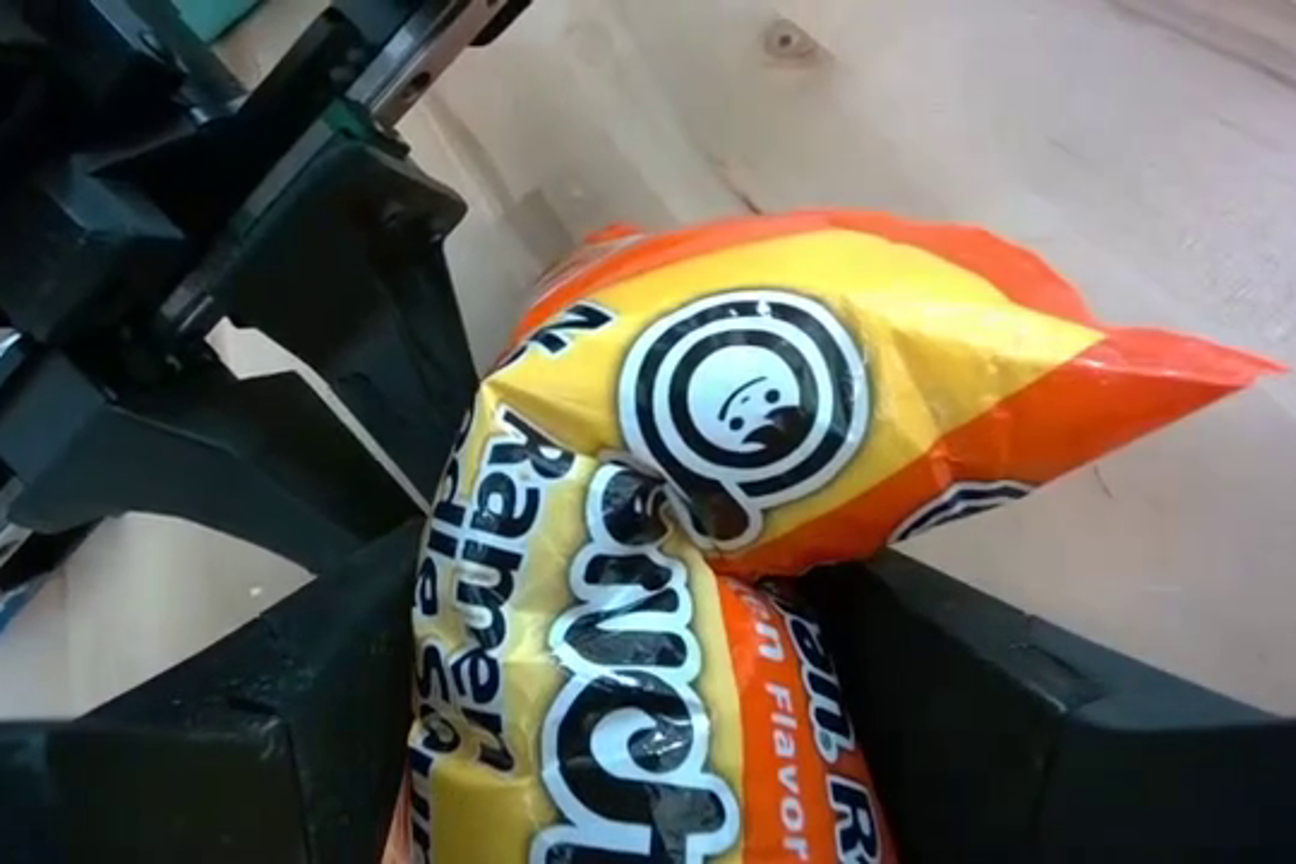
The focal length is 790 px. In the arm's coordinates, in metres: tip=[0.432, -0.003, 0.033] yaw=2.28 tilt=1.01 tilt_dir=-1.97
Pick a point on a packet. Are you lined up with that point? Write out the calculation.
Packet: pixel (788, 385)
Going straight down, the gripper lands at: (635, 560)
Offset right in the picture ≈ 0.033 m
Offset up in the picture ≈ 0.005 m
Picture right, in the arm's axes = (cos(yaw), sin(yaw)) = (cos(2.28), sin(2.28)) = (-0.651, 0.759)
Picture up, in the arm's axes = (-sin(yaw), cos(yaw)) = (-0.759, -0.651)
Move = offset right × picture right + offset up × picture up = 0.033 × (-0.651, 0.759) + 0.005 × (-0.759, -0.651) = (-0.025, 0.022) m
New position = tip + move = (0.432, -0.003) + (-0.025, 0.022) = (0.407, 0.019) m
Length of the move = √((-0.025)² + 0.022²) = 0.033 m
Lined up (within 0.02 m)? 0.033 ≥ 0.02, so no
